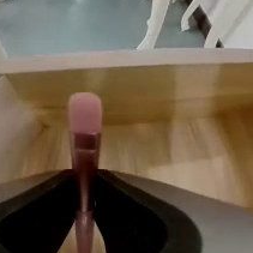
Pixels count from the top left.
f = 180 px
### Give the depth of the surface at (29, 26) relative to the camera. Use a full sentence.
In camera coordinates, the surface at (29, 26) has a depth of 90.5cm.

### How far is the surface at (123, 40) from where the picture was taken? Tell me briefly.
The surface at (123, 40) is at a depth of 94.0cm.

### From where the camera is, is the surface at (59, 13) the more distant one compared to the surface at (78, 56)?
yes

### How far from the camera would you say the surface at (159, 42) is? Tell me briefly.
The surface at (159, 42) lies at roughly 96.3cm from the camera.

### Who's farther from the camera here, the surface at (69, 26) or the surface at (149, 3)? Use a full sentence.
Of the surface at (69, 26) and the surface at (149, 3), the one farther from the camera is the surface at (149, 3).

